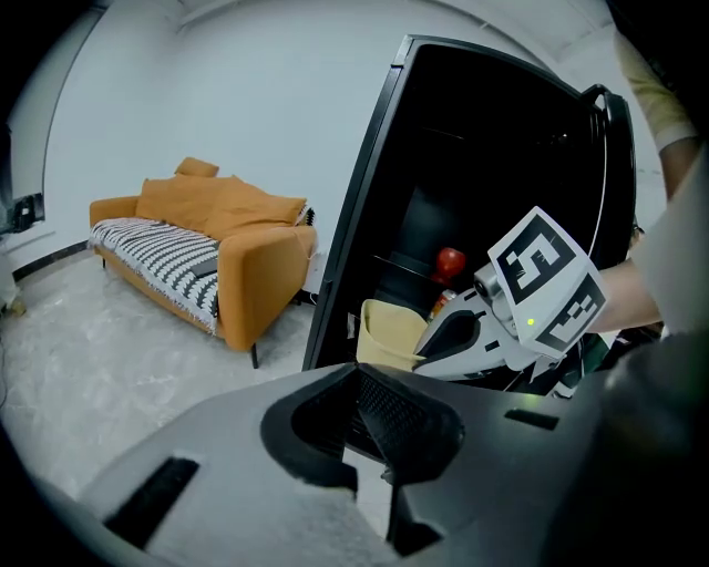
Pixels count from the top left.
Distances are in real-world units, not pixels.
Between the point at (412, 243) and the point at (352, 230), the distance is 12.3 in.
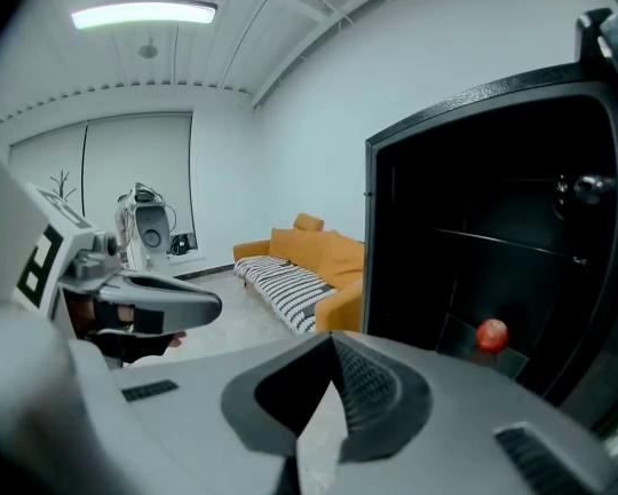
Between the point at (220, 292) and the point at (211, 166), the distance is 73.9 in.
